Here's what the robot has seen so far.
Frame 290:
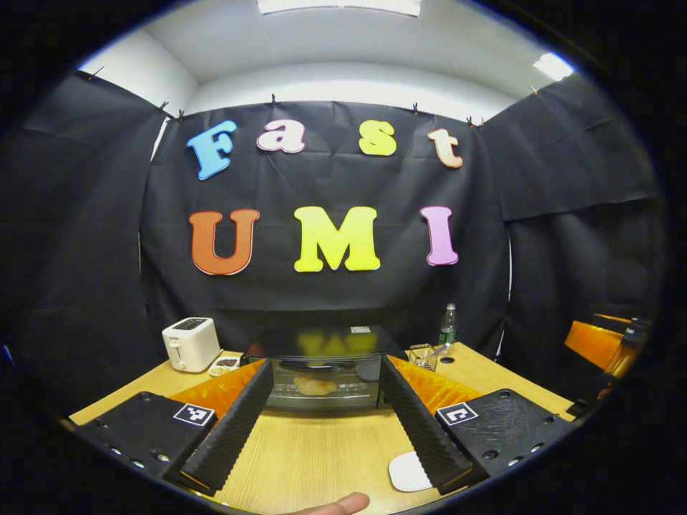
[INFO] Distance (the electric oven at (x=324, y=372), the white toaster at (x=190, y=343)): 39.9 centimeters.
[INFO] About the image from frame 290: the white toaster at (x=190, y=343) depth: 48.7 centimeters.
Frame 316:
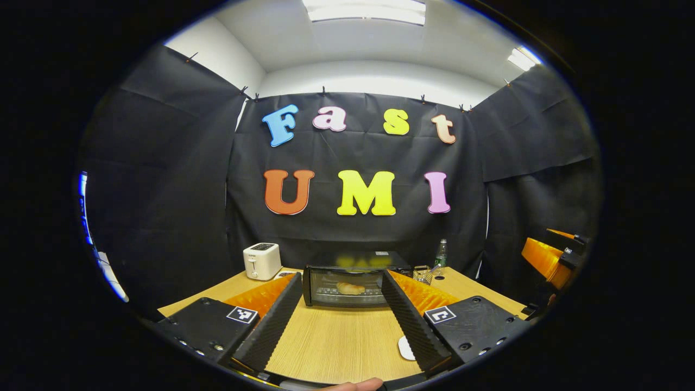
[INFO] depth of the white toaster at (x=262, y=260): 61.1 centimeters.
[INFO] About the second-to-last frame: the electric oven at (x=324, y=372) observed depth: 38.9 centimeters.
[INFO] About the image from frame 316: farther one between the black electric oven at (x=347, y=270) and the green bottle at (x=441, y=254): The green bottle.
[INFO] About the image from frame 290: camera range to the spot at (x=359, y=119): 98.7 centimeters.
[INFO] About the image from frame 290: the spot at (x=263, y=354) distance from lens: 38.4 centimeters.
